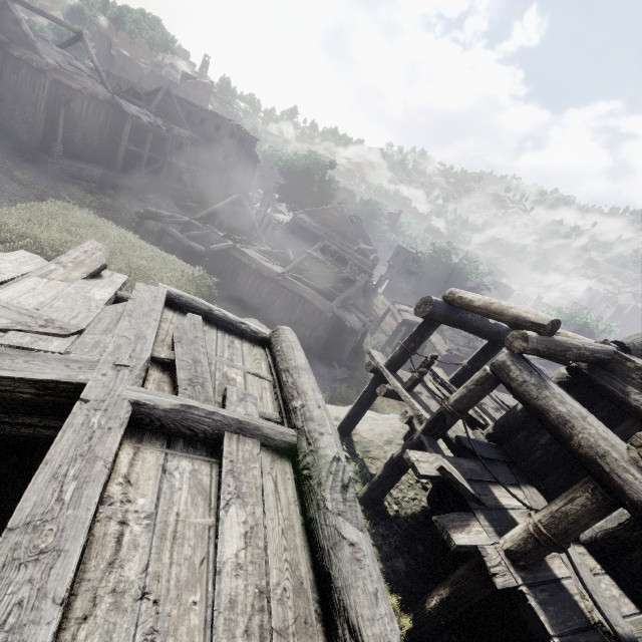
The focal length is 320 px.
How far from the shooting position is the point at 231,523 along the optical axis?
252 centimetres

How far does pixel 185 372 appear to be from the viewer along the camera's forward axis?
11.6ft

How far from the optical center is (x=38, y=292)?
154 inches

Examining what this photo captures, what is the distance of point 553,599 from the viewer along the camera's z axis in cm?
433

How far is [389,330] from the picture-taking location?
124 ft

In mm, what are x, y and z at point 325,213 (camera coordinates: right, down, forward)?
(578, -13815, 41125)

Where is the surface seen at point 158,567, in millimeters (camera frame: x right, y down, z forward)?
(-1058, 1608, 2096)

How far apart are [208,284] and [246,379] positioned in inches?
563

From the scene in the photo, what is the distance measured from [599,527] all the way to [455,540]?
2996 mm

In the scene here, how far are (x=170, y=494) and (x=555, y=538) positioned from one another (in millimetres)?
4870

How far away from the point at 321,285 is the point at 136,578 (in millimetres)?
25342

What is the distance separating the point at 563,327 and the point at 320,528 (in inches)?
1759

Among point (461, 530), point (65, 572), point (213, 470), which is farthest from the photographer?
point (461, 530)

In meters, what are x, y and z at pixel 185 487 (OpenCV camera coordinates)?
(-1.11, 1.36, 2.63)

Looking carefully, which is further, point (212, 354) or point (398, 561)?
point (398, 561)

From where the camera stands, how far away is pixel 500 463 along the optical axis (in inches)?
267

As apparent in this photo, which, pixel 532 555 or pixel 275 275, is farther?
pixel 275 275

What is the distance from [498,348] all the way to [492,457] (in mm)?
3208

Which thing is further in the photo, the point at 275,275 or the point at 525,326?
the point at 275,275

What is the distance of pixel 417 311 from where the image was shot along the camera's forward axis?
25.4ft

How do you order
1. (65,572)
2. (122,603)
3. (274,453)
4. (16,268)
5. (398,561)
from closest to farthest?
(65,572) < (122,603) < (274,453) < (16,268) < (398,561)

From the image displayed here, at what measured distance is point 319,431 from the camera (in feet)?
11.7

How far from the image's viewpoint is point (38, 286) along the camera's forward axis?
407cm
